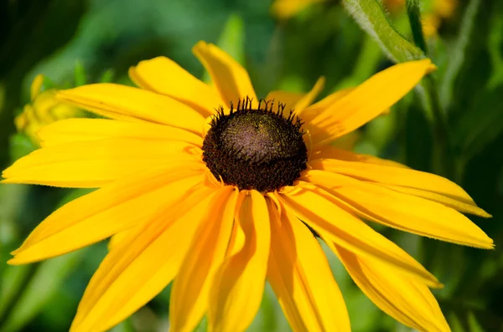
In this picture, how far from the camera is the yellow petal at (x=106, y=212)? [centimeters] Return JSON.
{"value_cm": 17.2}

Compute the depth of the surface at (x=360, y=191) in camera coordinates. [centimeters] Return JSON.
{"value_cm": 18.0}

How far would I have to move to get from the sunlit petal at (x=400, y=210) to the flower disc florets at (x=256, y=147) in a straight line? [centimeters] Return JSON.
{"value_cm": 3.1}

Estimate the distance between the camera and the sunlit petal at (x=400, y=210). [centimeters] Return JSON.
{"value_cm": 17.5}

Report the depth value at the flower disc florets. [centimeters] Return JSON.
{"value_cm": 18.0}

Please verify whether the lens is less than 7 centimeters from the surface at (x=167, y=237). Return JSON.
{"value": false}

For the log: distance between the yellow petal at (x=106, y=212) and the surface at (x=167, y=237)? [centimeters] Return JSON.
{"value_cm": 1.3}

